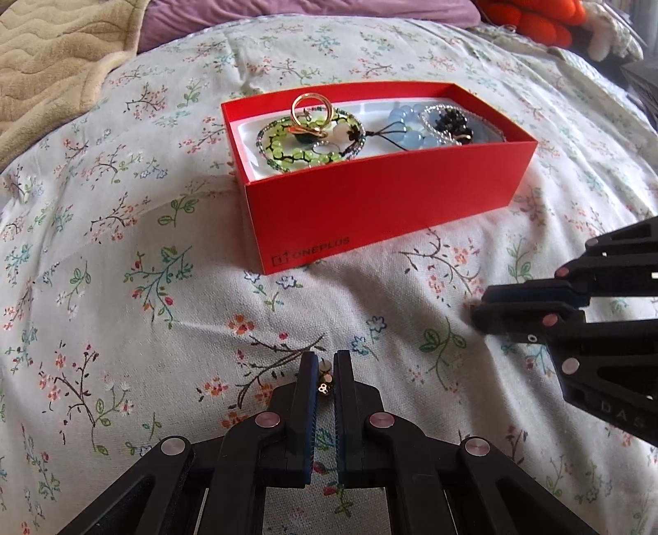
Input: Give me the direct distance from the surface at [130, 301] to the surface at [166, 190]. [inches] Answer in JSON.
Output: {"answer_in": 3.4}
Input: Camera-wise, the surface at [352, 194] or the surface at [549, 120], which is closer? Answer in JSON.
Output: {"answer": "surface at [352, 194]"}
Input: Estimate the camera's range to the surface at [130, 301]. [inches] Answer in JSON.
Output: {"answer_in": 5.4}
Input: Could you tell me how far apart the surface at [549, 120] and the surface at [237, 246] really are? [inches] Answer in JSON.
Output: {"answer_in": 15.4}
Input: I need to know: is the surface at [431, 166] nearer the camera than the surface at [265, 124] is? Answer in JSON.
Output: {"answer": true}
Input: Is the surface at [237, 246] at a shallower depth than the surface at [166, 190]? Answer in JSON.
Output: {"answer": true}
